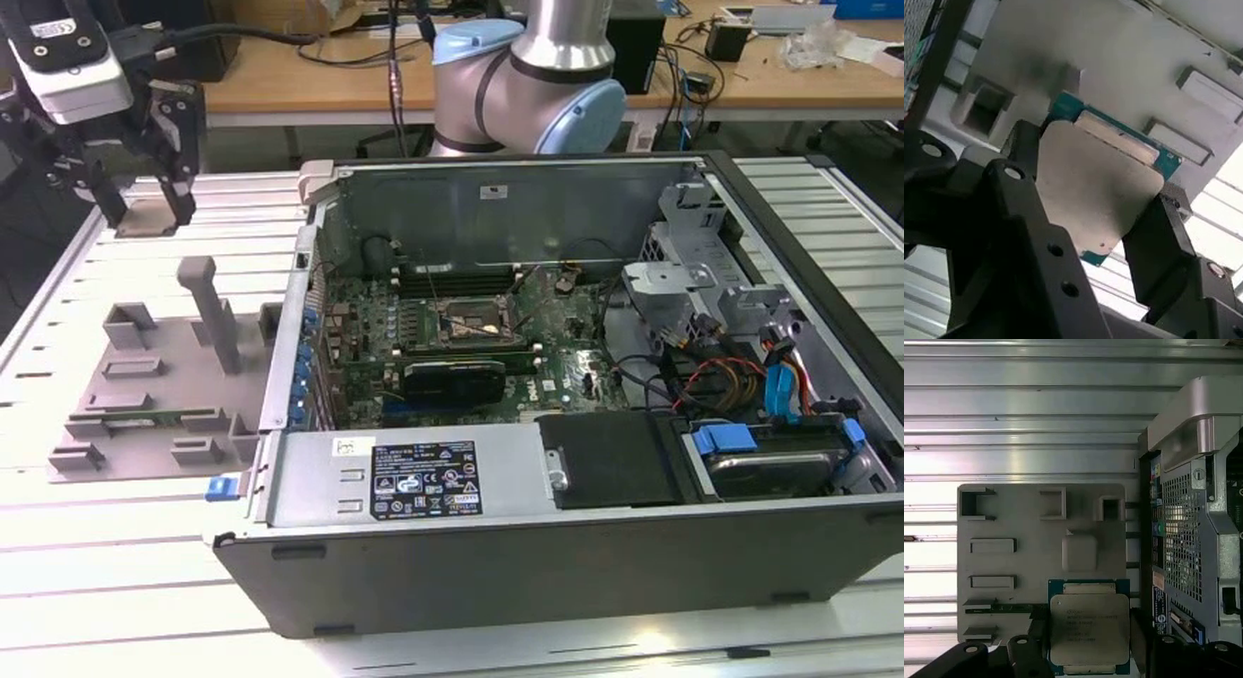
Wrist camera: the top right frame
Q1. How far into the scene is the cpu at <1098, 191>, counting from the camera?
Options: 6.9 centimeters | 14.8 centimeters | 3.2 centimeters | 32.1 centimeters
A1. 14.8 centimeters

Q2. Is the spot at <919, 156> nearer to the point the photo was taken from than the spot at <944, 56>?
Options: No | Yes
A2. Yes

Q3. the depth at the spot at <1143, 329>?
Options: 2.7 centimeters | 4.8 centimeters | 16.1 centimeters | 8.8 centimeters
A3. 8.8 centimeters

